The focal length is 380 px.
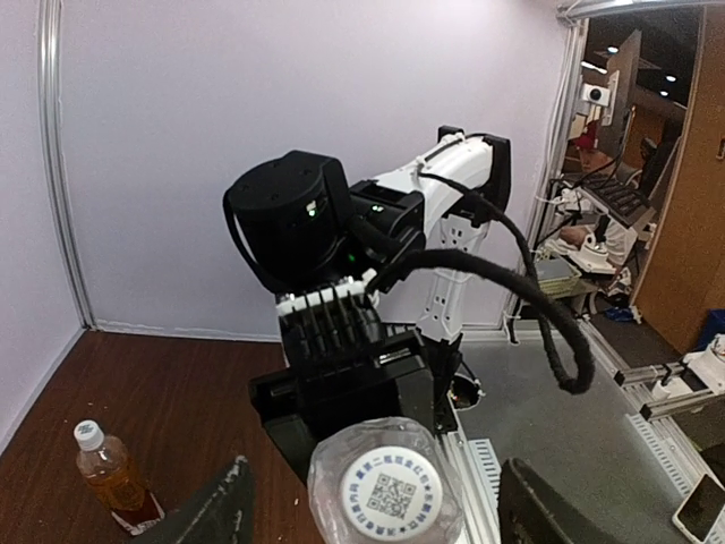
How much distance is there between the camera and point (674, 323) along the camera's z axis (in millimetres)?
2160

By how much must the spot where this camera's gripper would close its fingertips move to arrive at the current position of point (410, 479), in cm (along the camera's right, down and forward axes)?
(0.9, 0.2, 0.3)

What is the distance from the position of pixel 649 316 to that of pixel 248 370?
116.93 inches

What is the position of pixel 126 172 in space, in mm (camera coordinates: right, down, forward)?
(-487, -219, 625)

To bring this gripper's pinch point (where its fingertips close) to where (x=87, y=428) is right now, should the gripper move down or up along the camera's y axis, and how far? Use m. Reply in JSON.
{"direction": "down", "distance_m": 0.098}

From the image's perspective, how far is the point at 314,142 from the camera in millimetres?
647

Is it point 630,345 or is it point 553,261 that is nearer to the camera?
point 553,261

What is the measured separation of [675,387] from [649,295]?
2266 mm

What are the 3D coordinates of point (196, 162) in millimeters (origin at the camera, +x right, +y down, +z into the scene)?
(-329, -226, 637)

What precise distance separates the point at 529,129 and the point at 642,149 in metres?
2.946

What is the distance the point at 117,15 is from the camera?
480 mm

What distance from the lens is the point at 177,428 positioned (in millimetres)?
533

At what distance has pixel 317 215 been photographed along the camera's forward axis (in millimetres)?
210

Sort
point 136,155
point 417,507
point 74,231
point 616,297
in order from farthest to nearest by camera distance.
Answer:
1. point 616,297
2. point 74,231
3. point 136,155
4. point 417,507

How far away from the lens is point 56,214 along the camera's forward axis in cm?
60.9

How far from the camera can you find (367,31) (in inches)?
22.06

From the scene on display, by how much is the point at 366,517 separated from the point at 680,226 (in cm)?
306.1

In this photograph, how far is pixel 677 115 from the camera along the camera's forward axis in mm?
2818

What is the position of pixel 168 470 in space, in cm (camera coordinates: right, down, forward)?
(-30.0, 27.5, 46.0)

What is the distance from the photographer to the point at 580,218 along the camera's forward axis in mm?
776

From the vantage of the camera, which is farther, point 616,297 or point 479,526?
point 616,297

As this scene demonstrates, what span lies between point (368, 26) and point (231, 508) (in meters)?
0.692

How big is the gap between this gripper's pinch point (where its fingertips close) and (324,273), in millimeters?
157

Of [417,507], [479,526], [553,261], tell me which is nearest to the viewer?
[417,507]

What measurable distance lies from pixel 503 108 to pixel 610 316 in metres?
2.424

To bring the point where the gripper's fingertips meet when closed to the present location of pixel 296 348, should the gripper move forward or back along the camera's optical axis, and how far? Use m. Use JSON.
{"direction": "forward", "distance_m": 0.040}

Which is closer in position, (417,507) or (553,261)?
(417,507)
